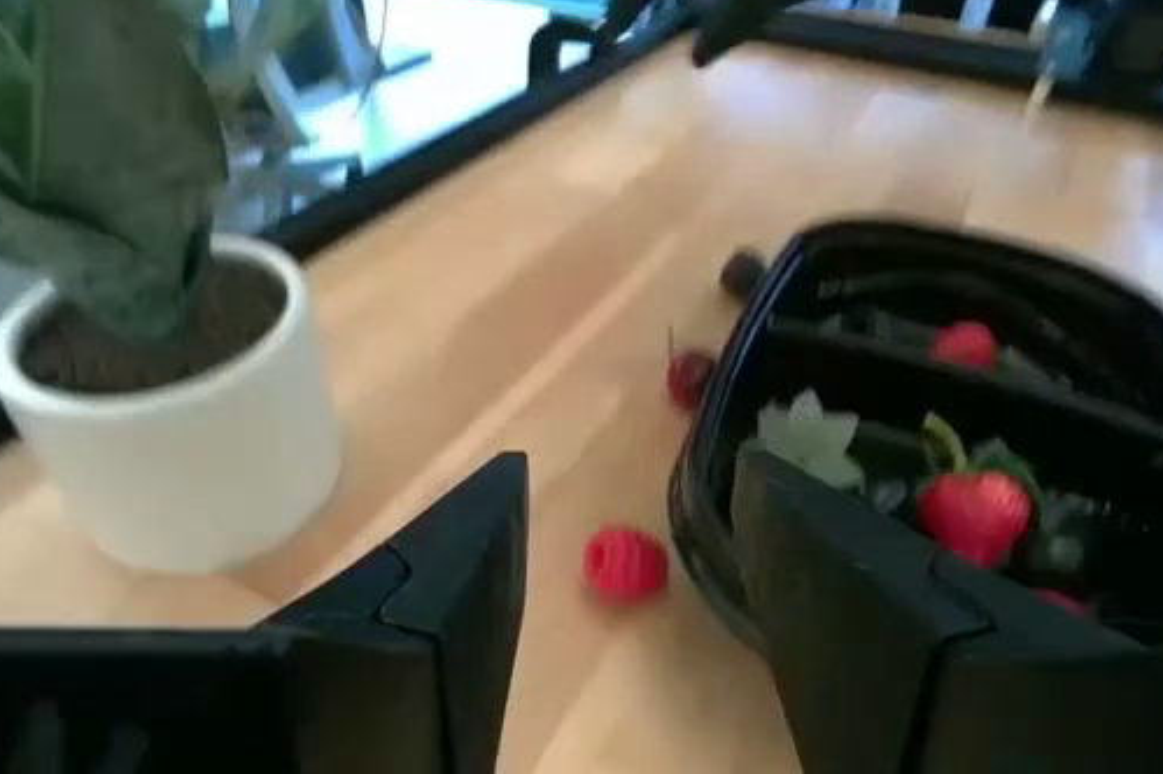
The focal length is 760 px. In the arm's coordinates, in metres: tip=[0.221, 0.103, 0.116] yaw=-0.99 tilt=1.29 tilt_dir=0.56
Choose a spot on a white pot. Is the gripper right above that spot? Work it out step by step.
White pot: at (194, 467)
Where the gripper would land: below the image
Offset right in the image ≈ -0.111 m
Offset up in the image ≈ 0.081 m
Image right, in the arm's axes = (cos(yaw), sin(yaw)) = (cos(-0.99), sin(-0.99)) = (0.549, -0.836)
Image up, in the arm's axes = (-sin(yaw), cos(yaw)) = (0.836, 0.549)
Move = offset right × image right + offset up × image up = -0.111 × (0.549, -0.836) + 0.081 × (0.836, 0.549) = (0.007, 0.137) m
Goal = tip + move = (0.221, 0.103) + (0.007, 0.137) = (0.228, 0.240) m
Length of the move = √(0.007² + 0.137²) = 0.137 m
Lined up (within 0.02 m)? 0.137 ≥ 0.02, so no
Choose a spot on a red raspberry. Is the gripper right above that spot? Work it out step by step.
Red raspberry: at (623, 551)
Where the gripper would land: below the image
Offset right in the image ≈ 0.017 m
Offset up in the image ≈ 0.079 m
Image right, in the arm's axes = (cos(yaw), sin(yaw)) = (cos(-0.99), sin(-0.99)) = (0.549, -0.836)
Image up, in the arm's axes = (-sin(yaw), cos(yaw)) = (0.836, 0.549)
Move = offset right × image right + offset up × image up = 0.017 × (0.549, -0.836) + 0.079 × (0.836, 0.549) = (0.075, 0.029) m
Goal = tip + move = (0.221, 0.103) + (0.075, 0.029) = (0.296, 0.132) m
Length of the move = √(0.075² + 0.029²) = 0.080 m
Lined up (within 0.02 m)? 0.080 ≥ 0.02, so no
